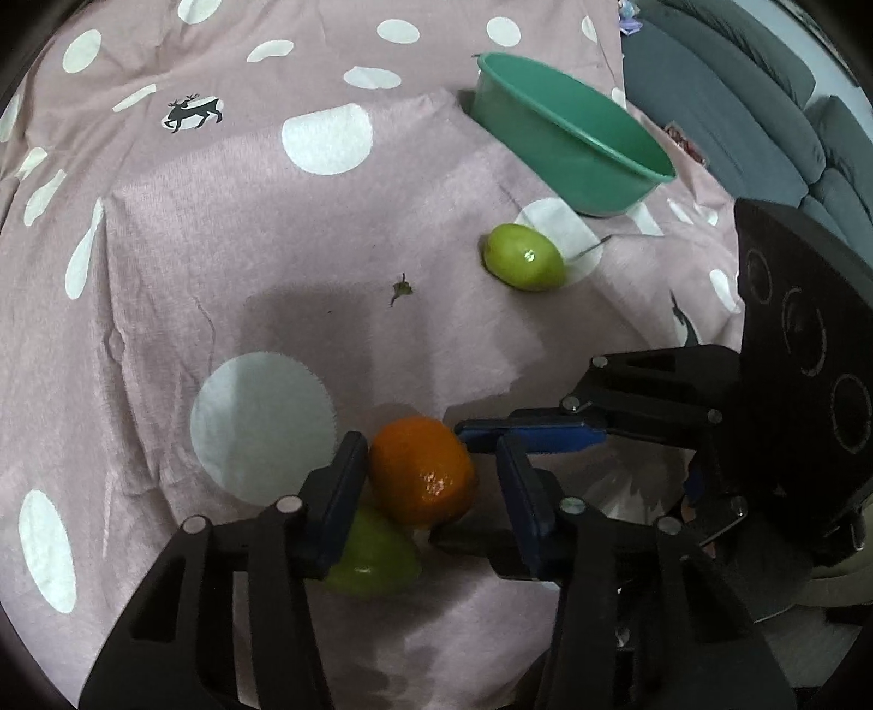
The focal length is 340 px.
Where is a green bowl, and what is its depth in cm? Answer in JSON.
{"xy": [577, 139], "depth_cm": 17.3}
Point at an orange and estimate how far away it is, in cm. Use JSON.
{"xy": [423, 474], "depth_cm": 10.5}
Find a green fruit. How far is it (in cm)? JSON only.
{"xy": [516, 252], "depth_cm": 17.1}
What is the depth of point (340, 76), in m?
0.262
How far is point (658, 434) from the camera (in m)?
0.110
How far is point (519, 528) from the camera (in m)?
0.077
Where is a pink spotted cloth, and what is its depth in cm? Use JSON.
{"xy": [201, 321], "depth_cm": 13.6}
